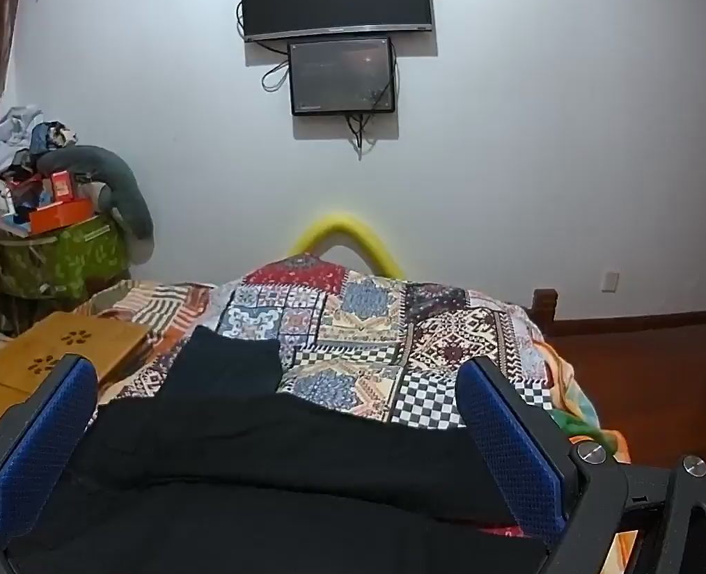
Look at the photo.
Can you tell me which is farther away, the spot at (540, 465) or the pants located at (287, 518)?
The pants located at (287, 518).

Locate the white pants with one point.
Can't see any white pants.

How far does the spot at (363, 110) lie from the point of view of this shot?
1.50 metres.

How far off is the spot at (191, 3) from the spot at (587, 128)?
1.73 metres.

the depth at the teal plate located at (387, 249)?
No teal plate visible.

